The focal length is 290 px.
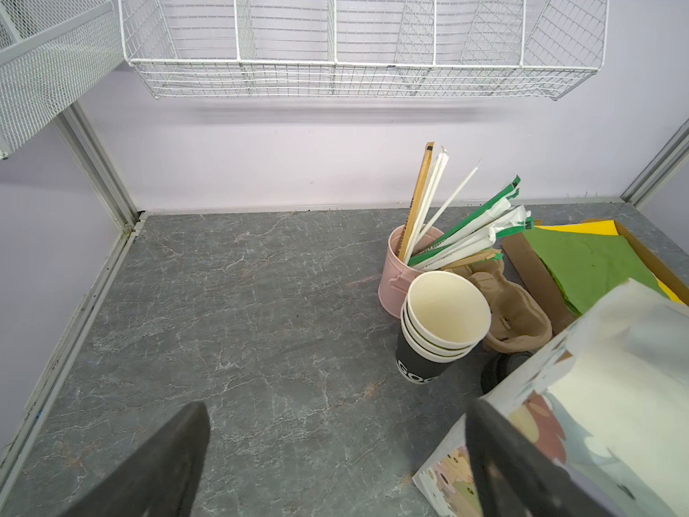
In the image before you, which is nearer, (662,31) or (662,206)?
(662,31)

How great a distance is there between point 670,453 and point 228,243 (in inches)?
22.67

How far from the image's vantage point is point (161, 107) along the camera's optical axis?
488 mm

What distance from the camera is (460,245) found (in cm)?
34.4

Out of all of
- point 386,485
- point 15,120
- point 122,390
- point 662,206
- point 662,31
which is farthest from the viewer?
point 662,206

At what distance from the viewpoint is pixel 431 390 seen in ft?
1.34

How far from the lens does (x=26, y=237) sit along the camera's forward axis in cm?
40.0

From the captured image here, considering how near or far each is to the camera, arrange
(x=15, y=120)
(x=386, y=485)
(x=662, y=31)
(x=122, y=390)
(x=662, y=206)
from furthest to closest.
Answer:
(x=662, y=206)
(x=662, y=31)
(x=122, y=390)
(x=386, y=485)
(x=15, y=120)

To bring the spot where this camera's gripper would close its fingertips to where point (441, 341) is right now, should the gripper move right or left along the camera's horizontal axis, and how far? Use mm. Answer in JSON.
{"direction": "right", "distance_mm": 102}

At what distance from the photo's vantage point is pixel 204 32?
421 millimetres

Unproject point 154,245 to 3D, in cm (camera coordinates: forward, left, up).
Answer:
(54.2, 36.7, 2.4)

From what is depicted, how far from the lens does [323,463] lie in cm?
34.6

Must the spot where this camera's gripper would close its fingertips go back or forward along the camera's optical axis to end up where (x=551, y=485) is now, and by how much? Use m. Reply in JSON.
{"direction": "back", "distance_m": 0.031}

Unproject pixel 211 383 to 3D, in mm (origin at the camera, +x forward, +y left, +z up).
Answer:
(392, 184, -160)

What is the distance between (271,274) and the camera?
1.686 feet

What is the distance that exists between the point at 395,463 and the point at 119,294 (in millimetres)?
484

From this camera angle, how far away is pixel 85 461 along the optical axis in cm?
32.8

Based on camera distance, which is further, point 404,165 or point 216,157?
point 404,165

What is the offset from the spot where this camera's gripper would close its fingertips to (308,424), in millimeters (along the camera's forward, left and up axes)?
(276, 42, -147)

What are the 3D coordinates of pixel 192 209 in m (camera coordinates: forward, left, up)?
(0.629, 0.340, 0.103)

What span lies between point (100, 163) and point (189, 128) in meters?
0.18

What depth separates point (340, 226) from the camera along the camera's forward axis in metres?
0.60

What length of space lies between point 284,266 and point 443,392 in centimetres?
31.6

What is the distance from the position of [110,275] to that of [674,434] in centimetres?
68.3

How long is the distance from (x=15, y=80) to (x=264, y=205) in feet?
1.42

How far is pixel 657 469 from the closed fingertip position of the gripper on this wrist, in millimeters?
208
